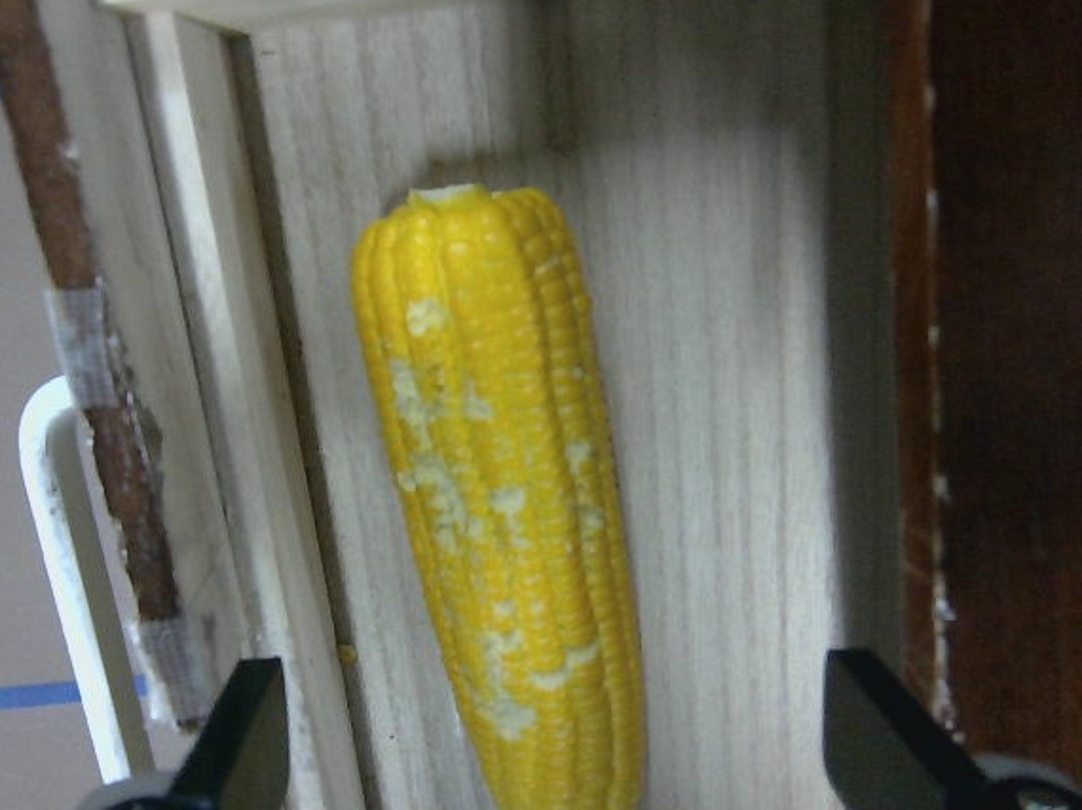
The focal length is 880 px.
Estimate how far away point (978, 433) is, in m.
0.138
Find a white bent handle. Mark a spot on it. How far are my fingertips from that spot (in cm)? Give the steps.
Where the fingertips would meet: at (548, 673), depth ~ 16.0 cm
White bent handle: at (54, 477), depth ~ 19.3 cm
Ahead = object depth - fingertip depth = 19.3 - 16.0 = 3.3 cm
Right of the fingertips ~ -10.6 cm
Down from the fingertips ~ -3.1 cm
Straight-line distance = sqrt(ahead**2 + right**2 + down**2) = sqrt(3.3**2 + (-10.6)**2 + (-3.1)**2) = 11.5 cm
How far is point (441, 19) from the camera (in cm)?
20.3
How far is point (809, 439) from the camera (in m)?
0.228
